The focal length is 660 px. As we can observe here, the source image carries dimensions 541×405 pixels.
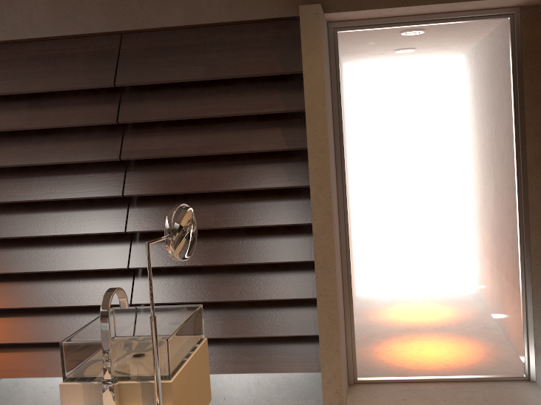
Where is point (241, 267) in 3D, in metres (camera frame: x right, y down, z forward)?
(-0.15, 0.34, 3.45)

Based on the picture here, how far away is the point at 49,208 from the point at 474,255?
2299 mm

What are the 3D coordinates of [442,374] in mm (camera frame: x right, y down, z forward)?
(949, 946, 3619)

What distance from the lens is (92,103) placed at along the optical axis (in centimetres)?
345

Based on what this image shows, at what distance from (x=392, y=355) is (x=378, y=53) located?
1.66 meters

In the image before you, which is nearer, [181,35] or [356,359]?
[181,35]

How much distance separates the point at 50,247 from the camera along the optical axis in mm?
3574

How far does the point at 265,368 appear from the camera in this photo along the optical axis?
11.2 feet

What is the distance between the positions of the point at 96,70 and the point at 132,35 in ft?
0.89

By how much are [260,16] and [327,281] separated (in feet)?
4.49

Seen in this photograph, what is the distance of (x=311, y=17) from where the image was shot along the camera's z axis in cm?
301

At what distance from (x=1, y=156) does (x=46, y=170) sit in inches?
9.3

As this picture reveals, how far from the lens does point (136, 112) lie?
338cm

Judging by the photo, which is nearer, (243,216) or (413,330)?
(243,216)

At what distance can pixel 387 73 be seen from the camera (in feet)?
11.5

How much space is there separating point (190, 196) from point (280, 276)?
626 millimetres

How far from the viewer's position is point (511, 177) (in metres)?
3.45

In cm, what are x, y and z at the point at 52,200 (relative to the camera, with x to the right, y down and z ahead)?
(-117, -1, 358)

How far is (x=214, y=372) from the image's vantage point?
3.44m

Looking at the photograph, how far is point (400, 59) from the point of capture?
348 centimetres
